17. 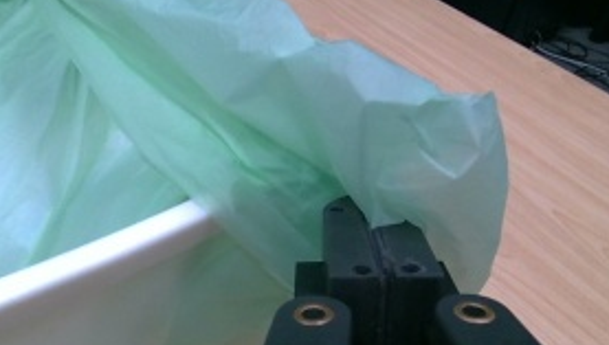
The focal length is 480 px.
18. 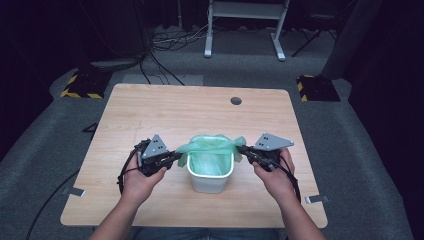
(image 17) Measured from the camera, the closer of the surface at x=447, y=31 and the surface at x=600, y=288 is the surface at x=600, y=288.
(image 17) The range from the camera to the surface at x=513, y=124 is 15.4 inches.
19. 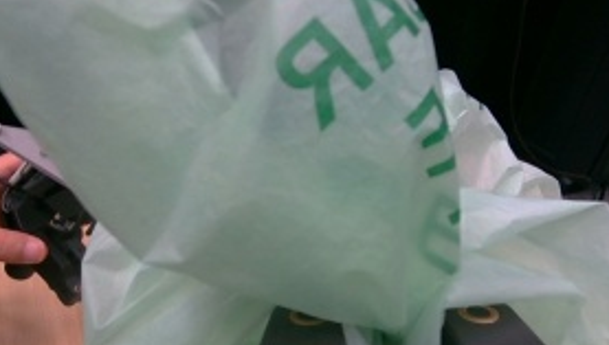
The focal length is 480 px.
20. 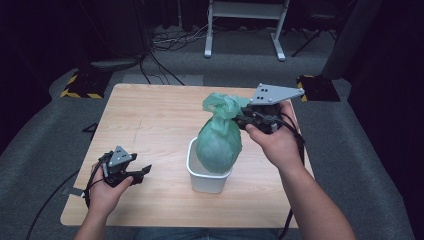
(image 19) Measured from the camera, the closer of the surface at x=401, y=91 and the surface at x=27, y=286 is the surface at x=401, y=91.
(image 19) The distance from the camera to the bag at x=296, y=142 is 2.4 inches.
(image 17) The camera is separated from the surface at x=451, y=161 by 3.7 inches.
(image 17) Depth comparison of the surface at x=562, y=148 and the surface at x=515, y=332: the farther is the surface at x=562, y=148.
